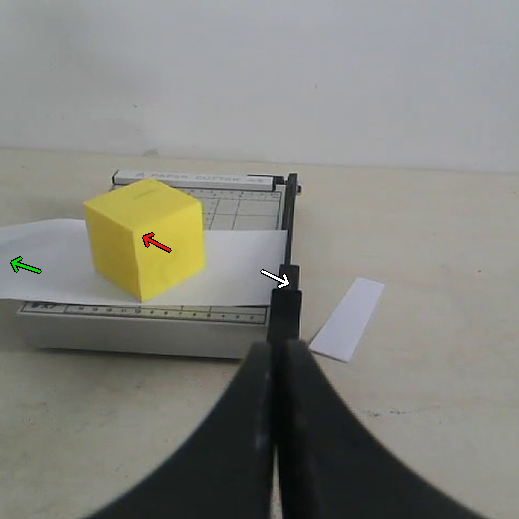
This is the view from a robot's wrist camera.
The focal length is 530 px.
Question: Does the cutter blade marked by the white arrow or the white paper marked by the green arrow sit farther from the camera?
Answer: My answer is the white paper.

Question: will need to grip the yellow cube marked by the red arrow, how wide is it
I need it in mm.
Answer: Roughly 87 millimeters.

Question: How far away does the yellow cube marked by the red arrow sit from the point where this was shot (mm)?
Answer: About 361 millimeters.

